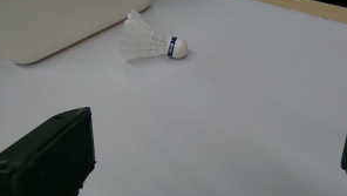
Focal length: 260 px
The white shuttlecock at (152,45) lies at roughly 0.320 metres from the camera.
Measured from the camera, the spot at pixel (98,123) sits behind the spot at pixel (140,193) by 0.060 metres.
The Euclidean distance from the spot at pixel (240,58) to the white shuttlecock at (152,45) measures 0.113 metres.
Along the depth axis, the spot at pixel (240,58) lies beyond the spot at pixel (59,167) by 0.252 metres.
The spot at pixel (140,87) is at a depth of 0.302 metres.
